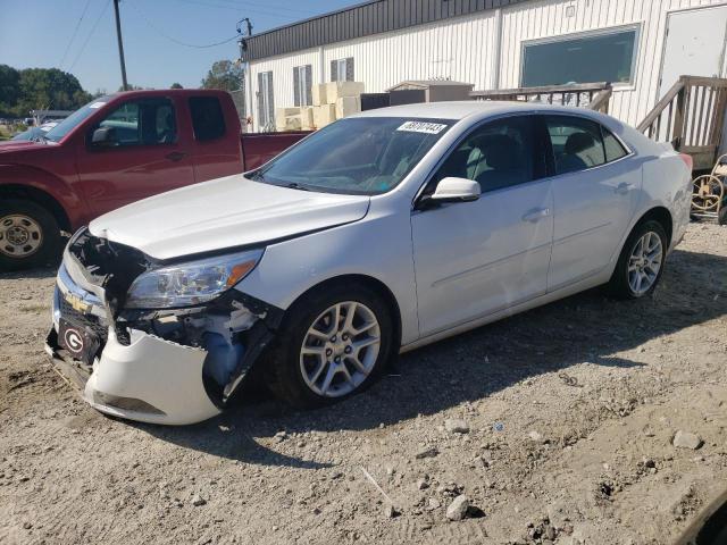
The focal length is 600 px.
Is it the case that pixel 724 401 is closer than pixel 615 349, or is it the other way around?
pixel 724 401

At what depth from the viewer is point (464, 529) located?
241 cm

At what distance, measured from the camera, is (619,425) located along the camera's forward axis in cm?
318

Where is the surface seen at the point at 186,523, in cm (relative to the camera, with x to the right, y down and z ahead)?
(-72, 102, 244)

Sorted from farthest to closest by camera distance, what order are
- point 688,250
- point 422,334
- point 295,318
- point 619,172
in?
point 688,250
point 619,172
point 422,334
point 295,318

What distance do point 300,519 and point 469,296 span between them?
5.81 feet

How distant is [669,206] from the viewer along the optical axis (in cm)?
488

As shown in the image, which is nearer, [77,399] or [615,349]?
[77,399]

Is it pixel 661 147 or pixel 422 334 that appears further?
pixel 661 147

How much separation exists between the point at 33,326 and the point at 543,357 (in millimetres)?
3769

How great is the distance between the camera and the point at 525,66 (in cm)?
1192

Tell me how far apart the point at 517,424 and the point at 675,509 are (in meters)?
0.84

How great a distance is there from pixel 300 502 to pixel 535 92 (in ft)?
28.3

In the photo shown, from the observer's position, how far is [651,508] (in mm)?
2527

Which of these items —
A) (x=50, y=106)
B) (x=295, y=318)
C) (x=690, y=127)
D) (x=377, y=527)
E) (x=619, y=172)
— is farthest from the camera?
(x=50, y=106)

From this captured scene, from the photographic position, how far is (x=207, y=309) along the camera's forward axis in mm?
2846

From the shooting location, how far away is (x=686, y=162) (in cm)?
523

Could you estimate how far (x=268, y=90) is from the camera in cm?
2308

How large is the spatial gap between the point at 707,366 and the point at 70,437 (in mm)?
3795

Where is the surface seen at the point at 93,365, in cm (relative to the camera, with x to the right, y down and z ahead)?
(-136, 47, 302)

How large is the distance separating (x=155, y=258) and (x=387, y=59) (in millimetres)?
14219

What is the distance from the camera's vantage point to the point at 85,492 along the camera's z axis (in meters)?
2.63

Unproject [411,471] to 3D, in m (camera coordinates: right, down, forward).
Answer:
(0.22, 0.92, 2.76)
